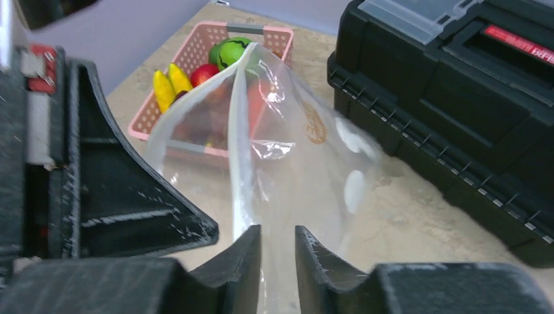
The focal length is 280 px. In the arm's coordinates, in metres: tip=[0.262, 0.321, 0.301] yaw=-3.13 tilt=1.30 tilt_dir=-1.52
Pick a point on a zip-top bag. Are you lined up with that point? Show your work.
Zip-top bag: at (314, 164)
Where the gripper would land if lowered straight down: (302, 298)
Offset right in the image ≈ 0.029 m
Offset up in the image ≈ 0.196 m
Image right, in the arm's axes = (cos(yaw), sin(yaw)) = (cos(-3.13), sin(-3.13)) = (-1.000, -0.012)
Image up, in the arm's axes = (-sin(yaw), cos(yaw)) = (0.012, -1.000)
Move = offset right · image right + offset up · image up = 0.029 · (-1.000, -0.012) + 0.196 · (0.012, -1.000) = (-0.027, -0.196) m
New position = tip + move = (0.262, 0.321) + (-0.027, -0.196) = (0.235, 0.125) m
Distance to move = √((-0.027)² + (-0.196)²) = 0.198 m
Lined up (within 0.02 m)? 0.198 ≥ 0.02, so no
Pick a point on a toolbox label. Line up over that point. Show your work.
Toolbox label: at (519, 40)
Where the gripper would land if lowered straight down: (302, 298)
Offset right in the image ≈ 0.258 m
Offset up in the image ≈ 0.225 m
Image right, in the arm's axes = (cos(yaw), sin(yaw)) = (cos(-3.13), sin(-3.13)) = (-1.000, -0.012)
Image up, in the arm's axes = (-sin(yaw), cos(yaw)) = (0.012, -1.000)
Move = offset right · image right + offset up · image up = 0.258 · (-1.000, -0.012) + 0.225 · (0.012, -1.000) = (-0.255, -0.228) m
New position = tip + move = (0.262, 0.321) + (-0.255, -0.228) = (0.007, 0.093) m
Distance to move = √((-0.255)² + (-0.228)²) = 0.342 m
Lined up to begin with (within 0.02 m)? 0.342 ≥ 0.02, so no
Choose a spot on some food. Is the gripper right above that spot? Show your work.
Food: at (225, 52)
Where the gripper would land if lowered straight down: (302, 298)
Offset right in the image ≈ -0.109 m
Offset up in the image ≈ 0.365 m
Image right, in the arm's axes = (cos(yaw), sin(yaw)) = (cos(-3.13), sin(-3.13)) = (-1.000, -0.012)
Image up, in the arm's axes = (-sin(yaw), cos(yaw)) = (0.012, -1.000)
Move = offset right · image right + offset up · image up = -0.109 · (-1.000, -0.012) + 0.365 · (0.012, -1.000) = (0.113, -0.364) m
New position = tip + move = (0.262, 0.321) + (0.113, -0.364) = (0.375, -0.043) m
Distance to move = √(0.113² + (-0.364)²) = 0.381 m
Lined up (within 0.02 m)? 0.381 ≥ 0.02, so no
